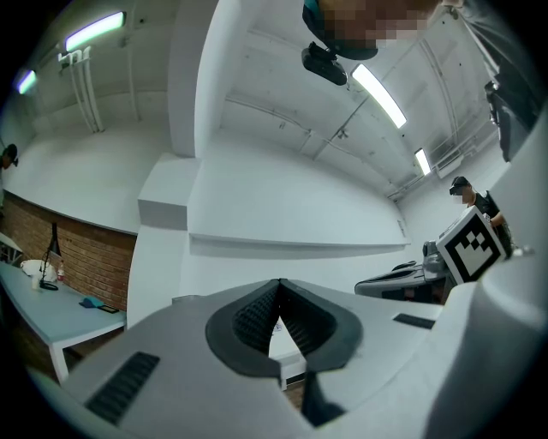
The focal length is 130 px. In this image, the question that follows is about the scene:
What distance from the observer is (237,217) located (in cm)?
112.1

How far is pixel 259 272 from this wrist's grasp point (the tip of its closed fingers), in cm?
113.9

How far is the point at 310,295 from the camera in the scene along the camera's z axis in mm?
78

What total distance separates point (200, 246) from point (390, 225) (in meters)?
3.81

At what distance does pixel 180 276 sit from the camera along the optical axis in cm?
72.0

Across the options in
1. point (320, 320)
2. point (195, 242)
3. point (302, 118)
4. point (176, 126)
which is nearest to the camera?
point (320, 320)

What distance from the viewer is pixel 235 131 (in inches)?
65.38

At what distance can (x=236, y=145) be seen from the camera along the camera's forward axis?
60.17 inches

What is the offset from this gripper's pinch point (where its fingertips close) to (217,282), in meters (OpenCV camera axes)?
(-0.494, 0.487, 0.853)

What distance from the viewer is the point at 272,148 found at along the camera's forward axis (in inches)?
70.97

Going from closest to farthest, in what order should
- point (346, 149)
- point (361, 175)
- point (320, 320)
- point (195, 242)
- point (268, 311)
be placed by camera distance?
point (320, 320) < point (268, 311) < point (195, 242) < point (346, 149) < point (361, 175)

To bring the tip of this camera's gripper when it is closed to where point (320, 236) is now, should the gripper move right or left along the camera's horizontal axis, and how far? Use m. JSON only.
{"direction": "right", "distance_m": 0.502}

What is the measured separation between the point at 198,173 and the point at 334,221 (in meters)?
1.64

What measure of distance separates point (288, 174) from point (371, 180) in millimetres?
2453

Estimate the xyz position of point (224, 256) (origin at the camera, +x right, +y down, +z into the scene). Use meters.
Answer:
(-0.454, 0.344, 1.075)

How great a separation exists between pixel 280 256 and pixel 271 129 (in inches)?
69.27

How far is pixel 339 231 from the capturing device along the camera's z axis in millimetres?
1595

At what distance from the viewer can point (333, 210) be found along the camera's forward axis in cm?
174.3

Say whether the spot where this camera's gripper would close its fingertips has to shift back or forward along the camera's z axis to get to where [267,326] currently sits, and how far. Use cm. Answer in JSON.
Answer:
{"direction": "back", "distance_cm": 2.6}

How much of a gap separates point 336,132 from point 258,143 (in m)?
1.31

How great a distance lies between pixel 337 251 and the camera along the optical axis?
5.376ft

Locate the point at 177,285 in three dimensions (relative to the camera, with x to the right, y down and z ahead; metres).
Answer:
(-0.661, 0.452, 0.688)

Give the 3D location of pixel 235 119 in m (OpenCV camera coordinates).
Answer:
(-0.575, -1.381, 1.511)

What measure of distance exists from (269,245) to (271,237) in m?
0.16

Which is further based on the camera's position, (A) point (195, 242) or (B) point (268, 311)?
(A) point (195, 242)

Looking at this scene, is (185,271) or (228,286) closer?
(185,271)

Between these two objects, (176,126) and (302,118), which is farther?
(302,118)
